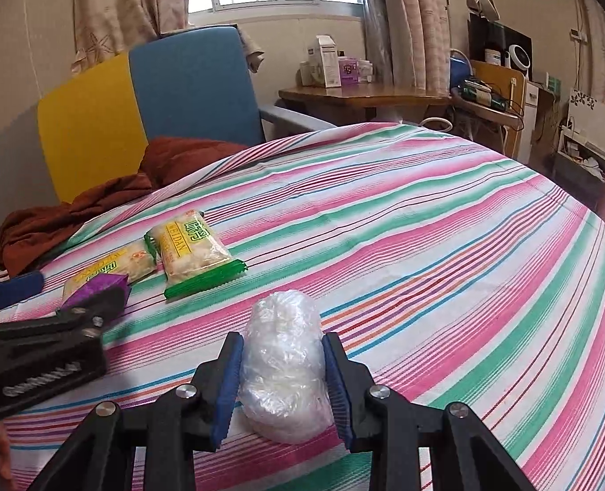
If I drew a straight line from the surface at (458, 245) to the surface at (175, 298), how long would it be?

22.5 cm

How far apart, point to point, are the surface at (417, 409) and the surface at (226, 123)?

90.0 cm

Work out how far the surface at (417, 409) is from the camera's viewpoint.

6.7 cm

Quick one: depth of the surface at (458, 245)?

19.9 cm

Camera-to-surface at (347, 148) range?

38.7 cm

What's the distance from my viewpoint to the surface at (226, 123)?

79.8 cm

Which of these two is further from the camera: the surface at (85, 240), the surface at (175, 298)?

the surface at (85, 240)

